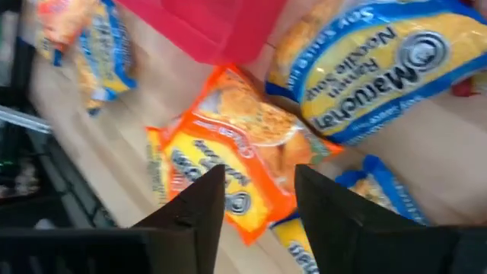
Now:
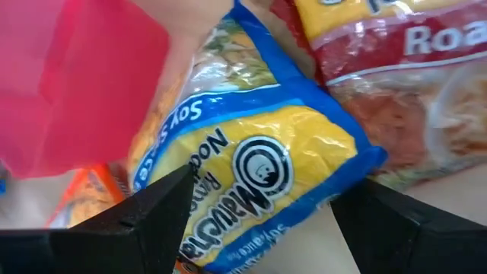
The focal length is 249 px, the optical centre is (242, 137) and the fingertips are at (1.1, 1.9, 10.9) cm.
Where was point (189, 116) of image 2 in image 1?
[360, 18]
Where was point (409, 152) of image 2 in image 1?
out of view
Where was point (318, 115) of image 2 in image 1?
[470, 18]
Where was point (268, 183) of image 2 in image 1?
[424, 63]
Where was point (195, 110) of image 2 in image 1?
[366, 13]
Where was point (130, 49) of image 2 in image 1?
out of view
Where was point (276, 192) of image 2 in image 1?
[429, 69]
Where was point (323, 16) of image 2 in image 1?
out of view
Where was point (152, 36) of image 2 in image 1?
out of view
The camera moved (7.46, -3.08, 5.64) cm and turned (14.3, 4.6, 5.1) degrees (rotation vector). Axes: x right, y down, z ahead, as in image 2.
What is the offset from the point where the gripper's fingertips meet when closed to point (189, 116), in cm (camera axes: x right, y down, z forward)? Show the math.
Match in image 1: (360, 18)
Lens distortion: small
Without the rotation = (360, 18) rotated by (-14.3, -4.6, -5.1) degrees = (321, 82)
Shift in x = 321 - 189 = 132 px
Pixels from centre = 321 - 242 = 79 px
Depth = (focal length × move right - pixels from centre × move ahead) / shift = (249 × 7.46 - 79 × 5.64) / 132 = (1857.54 - 445.56) / 132 = 1411.98 / 132 = 10.7 cm
Right of the camera = (x - centre x) × depth / focal length = (189 - 242) × 10.7 / 249 = -2.3 cm
Down from the camera = (y - centre y) × depth / focal length = (116 - 137) × 10.7 / 249 = -0.9 cm
From the fingertips = (right, down, depth) - fingertips = (-2.3, -0.9, 10.7) - (1.1, 1.9, 10.9) = (-3.4, -2.8, -0.2) cm
Is that point where the fingertips would close? no
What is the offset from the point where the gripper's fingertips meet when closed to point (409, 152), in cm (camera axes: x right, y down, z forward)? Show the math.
Match in image 1: out of view, so can't triangulate
Depth by eye ≈ 10.0 cm
Right of the camera = (x - centre x) × depth / focal length = (409 - 242) × 10.0 / 249 = 6.7 cm
Down from the camera = (y - centre y) × depth / focal length = (152 - 137) × 10.0 / 249 = 0.6 cm
From the fingertips = (right, down, depth) - fingertips = (6.7, 0.6, 10.0) - (1.1, 1.9, 10.9) = (5.6, -1.3, -0.9) cm
Is that point where the fingertips would close? no
